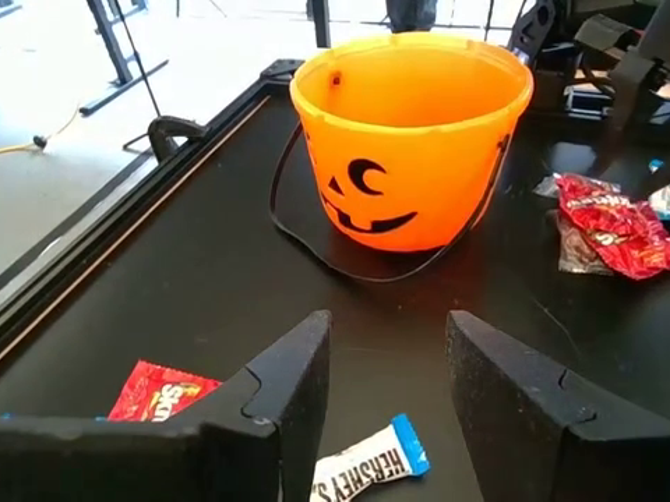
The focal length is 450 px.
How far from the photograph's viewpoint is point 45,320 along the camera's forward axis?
1.215 ft

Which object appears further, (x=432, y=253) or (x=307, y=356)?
(x=432, y=253)

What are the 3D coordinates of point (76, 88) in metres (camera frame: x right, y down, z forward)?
(-1.614, -1.013, 2.791)

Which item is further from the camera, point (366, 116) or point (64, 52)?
point (64, 52)

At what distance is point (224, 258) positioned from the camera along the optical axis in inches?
16.08

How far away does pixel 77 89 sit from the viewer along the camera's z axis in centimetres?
277.1

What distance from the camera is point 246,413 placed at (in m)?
0.06

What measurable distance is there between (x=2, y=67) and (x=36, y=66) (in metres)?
0.27

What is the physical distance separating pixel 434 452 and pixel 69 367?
271 millimetres

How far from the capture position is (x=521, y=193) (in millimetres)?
443

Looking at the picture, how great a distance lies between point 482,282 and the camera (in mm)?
366

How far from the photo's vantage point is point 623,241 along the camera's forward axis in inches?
14.27

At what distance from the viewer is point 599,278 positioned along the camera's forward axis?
1.182 feet

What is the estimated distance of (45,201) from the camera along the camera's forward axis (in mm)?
1966

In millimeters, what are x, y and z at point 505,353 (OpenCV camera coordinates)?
(30, 18, 79)

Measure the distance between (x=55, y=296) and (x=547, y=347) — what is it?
0.40 m

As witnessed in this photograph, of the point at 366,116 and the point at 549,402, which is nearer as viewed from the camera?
the point at 549,402

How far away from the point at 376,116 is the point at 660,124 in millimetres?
310

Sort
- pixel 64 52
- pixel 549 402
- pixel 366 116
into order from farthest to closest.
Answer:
pixel 64 52 > pixel 366 116 > pixel 549 402

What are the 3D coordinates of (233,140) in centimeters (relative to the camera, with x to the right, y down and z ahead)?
(-12.5, -13.7, 55.8)

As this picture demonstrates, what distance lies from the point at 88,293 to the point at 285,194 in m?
0.20

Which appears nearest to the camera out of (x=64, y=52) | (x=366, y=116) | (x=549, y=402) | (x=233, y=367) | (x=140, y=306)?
(x=549, y=402)

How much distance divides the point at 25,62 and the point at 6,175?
59.96 inches
